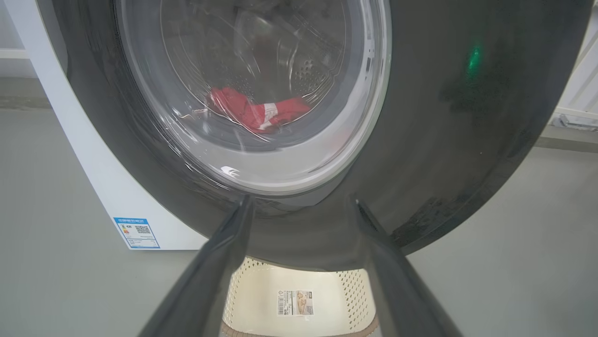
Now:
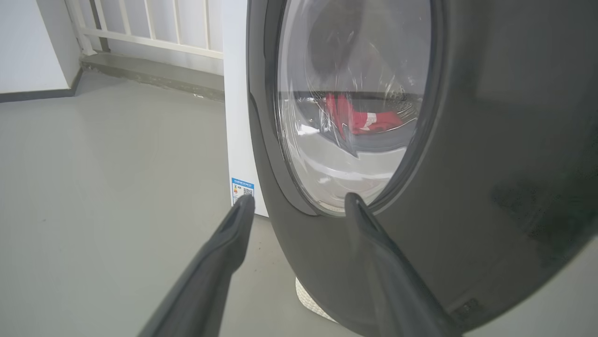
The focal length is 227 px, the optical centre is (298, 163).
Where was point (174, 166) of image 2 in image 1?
[46, 213]
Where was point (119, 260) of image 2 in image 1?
out of view
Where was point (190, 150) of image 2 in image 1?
[69, 184]
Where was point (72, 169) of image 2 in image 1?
out of view
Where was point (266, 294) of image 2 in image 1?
out of view
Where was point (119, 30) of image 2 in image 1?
out of view
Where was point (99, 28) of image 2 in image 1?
out of view
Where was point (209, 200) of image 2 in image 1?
[100, 247]
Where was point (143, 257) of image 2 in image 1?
out of view
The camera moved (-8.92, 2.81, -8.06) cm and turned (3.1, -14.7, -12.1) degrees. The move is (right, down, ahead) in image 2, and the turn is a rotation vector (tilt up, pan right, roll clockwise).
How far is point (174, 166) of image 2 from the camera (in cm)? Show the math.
Match in image 1: (46, 213)
Lens distortion: too large to triangulate
Depth by eye: about 82.7 cm
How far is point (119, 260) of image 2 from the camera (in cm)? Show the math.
Match in image 1: out of view, so can't triangulate
Depth by eye: about 52.6 cm
